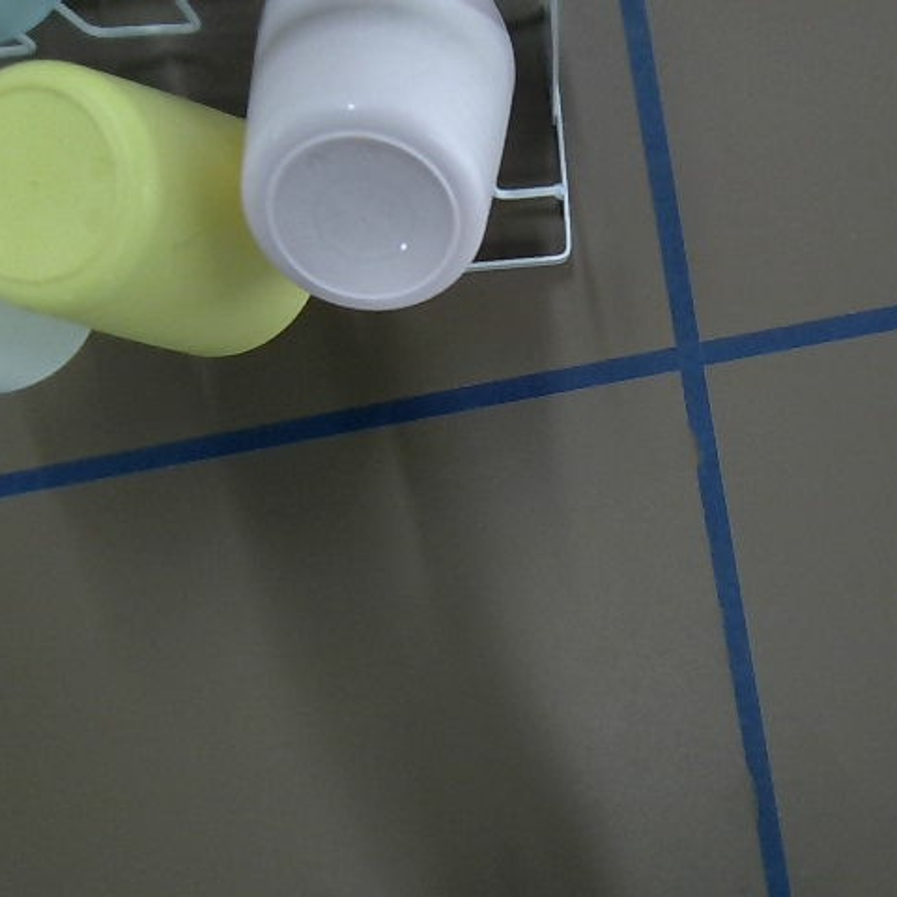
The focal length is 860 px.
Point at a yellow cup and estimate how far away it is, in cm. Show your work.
Pixel: (88, 185)
Edges: (89, 325), (162, 93)
Size in the image = √((162 - 89)² + (325 - 93)²) = 243 px
Real size ≈ 5.8 cm
Distance from the camera = focal length × real size / size in the image = 860 × 5.8 / 243 = 20.5 cm
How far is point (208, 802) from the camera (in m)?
0.379
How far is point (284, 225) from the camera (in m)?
0.202
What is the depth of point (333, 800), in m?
0.378
